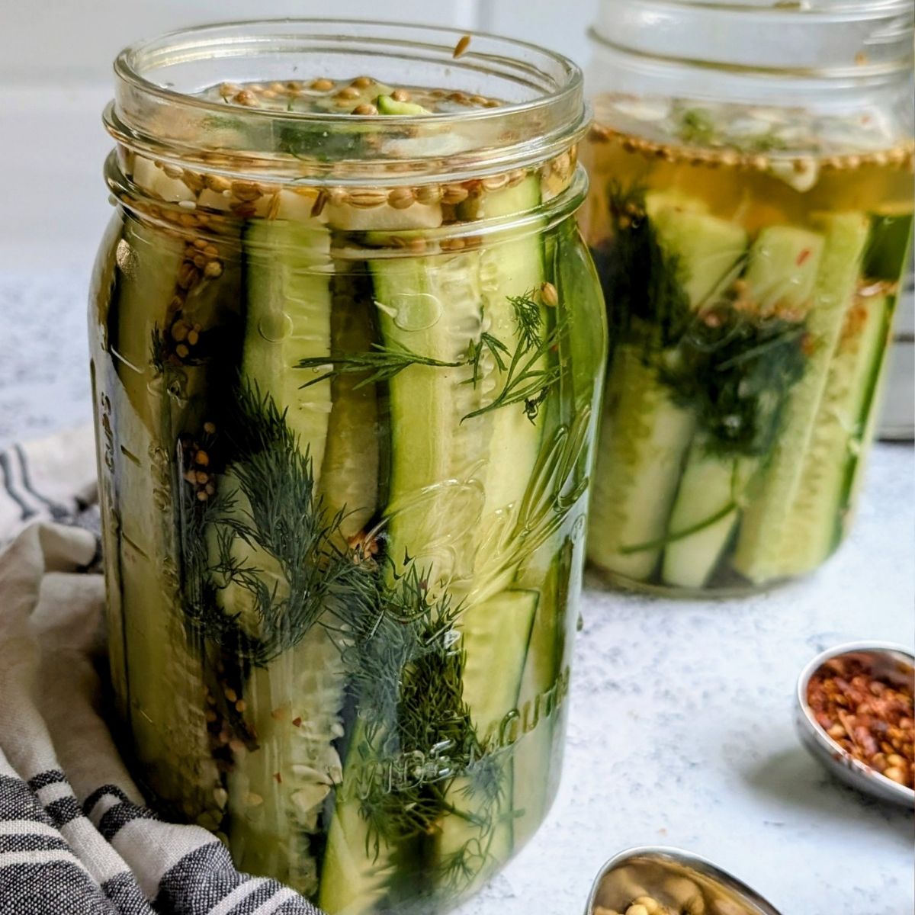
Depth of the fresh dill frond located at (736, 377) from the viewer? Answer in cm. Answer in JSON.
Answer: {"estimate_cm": 41.9}
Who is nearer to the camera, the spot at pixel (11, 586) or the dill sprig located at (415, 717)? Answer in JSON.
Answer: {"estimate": "dill sprig located at (415, 717)"}
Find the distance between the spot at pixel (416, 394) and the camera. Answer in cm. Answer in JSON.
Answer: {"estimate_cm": 29.5}
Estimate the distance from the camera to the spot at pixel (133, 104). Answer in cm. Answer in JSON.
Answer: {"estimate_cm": 30.3}
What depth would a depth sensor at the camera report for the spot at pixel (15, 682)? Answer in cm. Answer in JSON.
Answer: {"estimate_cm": 35.9}
